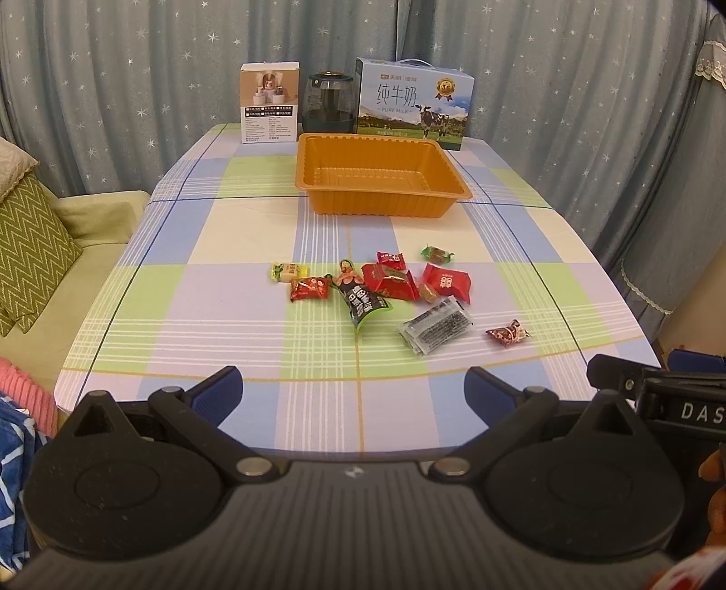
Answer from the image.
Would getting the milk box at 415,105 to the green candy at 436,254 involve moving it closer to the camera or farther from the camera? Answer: Closer
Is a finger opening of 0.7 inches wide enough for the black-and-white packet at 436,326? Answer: No
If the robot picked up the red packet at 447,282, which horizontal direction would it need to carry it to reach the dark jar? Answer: Left
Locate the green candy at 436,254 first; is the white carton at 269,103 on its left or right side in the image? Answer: Left
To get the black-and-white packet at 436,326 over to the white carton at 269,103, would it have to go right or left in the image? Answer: Left
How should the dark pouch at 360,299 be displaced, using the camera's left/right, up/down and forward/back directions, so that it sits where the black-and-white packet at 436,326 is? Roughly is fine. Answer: Right: 3 inches; down: 1 inch; back: 0 inches
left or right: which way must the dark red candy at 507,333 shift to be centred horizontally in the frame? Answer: Left
